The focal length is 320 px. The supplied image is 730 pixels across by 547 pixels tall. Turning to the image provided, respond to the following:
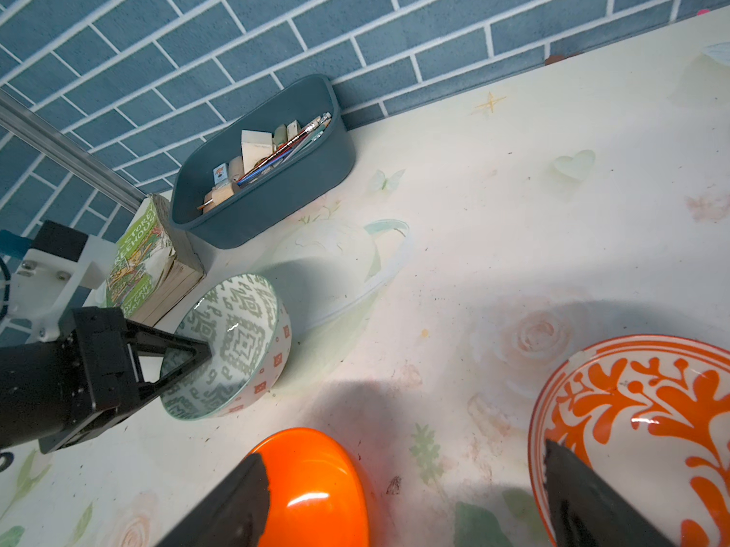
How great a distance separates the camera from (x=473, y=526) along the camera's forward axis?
192 mm

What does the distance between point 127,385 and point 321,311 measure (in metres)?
0.16

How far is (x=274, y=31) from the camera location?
1.372 ft

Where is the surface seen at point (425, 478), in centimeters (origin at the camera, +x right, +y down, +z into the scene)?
(4.3, 13.1, 21.7)

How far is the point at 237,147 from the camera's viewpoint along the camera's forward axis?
1.659 feet

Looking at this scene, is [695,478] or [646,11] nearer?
[695,478]

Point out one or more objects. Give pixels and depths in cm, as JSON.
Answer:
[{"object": "orange-white patterned bowl", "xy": [682, 429], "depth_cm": 15.7}, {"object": "plain orange bowl", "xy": [318, 489], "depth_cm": 22.8}, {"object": "grey-green geometric bowl", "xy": [227, 343], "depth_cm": 31.4}]

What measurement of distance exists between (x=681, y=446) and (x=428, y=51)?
436 millimetres

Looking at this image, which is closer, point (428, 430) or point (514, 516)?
point (514, 516)

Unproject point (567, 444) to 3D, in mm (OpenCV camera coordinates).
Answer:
(114, 90, 170)

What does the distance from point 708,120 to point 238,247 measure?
20.15 inches

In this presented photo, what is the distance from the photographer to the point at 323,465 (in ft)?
0.74

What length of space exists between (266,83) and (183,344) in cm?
35.8

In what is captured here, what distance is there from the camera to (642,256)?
21.9 cm

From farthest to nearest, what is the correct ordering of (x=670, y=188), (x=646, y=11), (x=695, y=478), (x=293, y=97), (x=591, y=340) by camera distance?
(x=293, y=97) > (x=646, y=11) > (x=670, y=188) > (x=591, y=340) > (x=695, y=478)

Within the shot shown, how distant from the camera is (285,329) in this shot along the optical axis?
0.27 meters

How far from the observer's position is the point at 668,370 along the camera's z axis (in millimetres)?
150

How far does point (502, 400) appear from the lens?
21.8 cm
